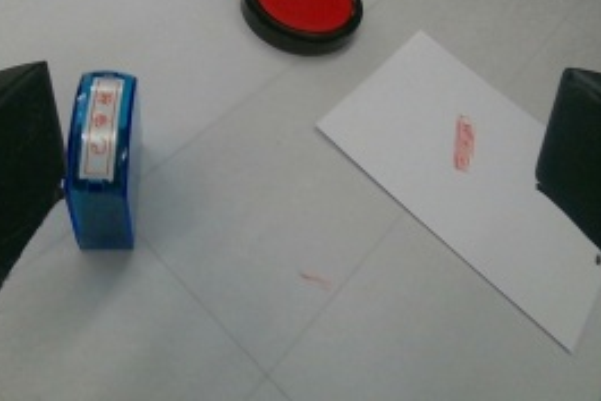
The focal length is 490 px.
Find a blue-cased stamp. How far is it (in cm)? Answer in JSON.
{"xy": [103, 177], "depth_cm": 15.3}
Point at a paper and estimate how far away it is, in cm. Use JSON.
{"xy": [425, 125], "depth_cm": 25.8}
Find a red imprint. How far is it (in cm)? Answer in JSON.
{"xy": [463, 128], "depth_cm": 26.3}
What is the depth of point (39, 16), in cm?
24.6
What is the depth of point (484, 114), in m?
0.27
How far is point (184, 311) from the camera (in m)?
0.19
